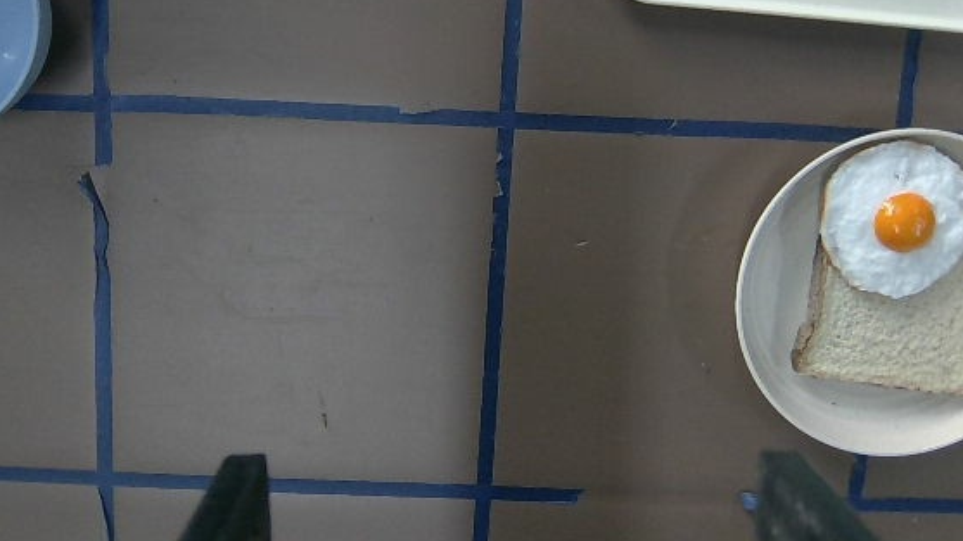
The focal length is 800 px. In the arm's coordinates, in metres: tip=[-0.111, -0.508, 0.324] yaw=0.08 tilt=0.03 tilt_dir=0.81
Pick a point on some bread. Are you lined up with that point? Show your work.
Bread: pixel (917, 343)
Spot straight below the gripper: (455, 230)
Gap right in the image: about 0.279 m
Gap up in the image: about -0.075 m
Image right, in the arm's axes = (cos(yaw), sin(yaw)) = (cos(0.08), sin(0.08)) = (0.997, 0.080)
Image up, in the arm's axes = (-sin(yaw), cos(yaw)) = (-0.080, 0.997)
Move = gap right * image right + gap up * image up = 0.279 * (0.997, 0.080) + (-0.075) * (-0.080, 0.997) = (0.284, -0.052) m
Goal = tip + move = (-0.111, -0.508) + (0.284, -0.052) = (0.173, -0.560) m
Length of the move = sqrt(0.284^2 + (-0.052)^2) = 0.289 m
Lined up (within 0.02 m)? 0.289 >= 0.02, so no
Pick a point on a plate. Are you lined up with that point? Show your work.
Plate: pixel (856, 417)
Spot straight below the gripper: (455, 230)
Gap right in the image: about 0.249 m
Gap up in the image: about -0.125 m
Image right, in the arm's axes = (cos(yaw), sin(yaw)) = (cos(0.08), sin(0.08)) = (0.997, 0.080)
Image up, in the arm's axes = (-sin(yaw), cos(yaw)) = (-0.080, 0.997)
Move = gap right * image right + gap up * image up = 0.249 * (0.997, 0.080) + (-0.125) * (-0.080, 0.997) = (0.258, -0.105) m
Goal = tip + move = (-0.111, -0.508) + (0.258, -0.105) = (0.147, -0.613) m
Length of the move = sqrt(0.258^2 + (-0.105)^2) = 0.279 m
Lined up (within 0.02 m)? 0.279 >= 0.02, so no
